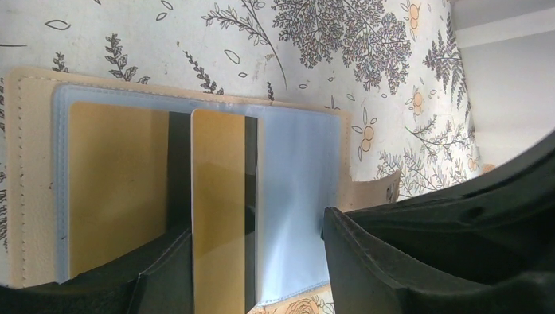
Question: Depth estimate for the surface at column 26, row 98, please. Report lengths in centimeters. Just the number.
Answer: 11.0

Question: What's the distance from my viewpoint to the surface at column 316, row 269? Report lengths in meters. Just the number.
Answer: 0.192

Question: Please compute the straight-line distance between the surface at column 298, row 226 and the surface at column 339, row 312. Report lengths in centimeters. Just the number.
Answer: 6.3

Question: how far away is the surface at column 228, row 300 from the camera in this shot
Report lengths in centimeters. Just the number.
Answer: 14.0

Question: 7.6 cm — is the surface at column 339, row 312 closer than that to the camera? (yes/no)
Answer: No.

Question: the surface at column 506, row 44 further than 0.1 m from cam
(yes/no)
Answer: Yes.

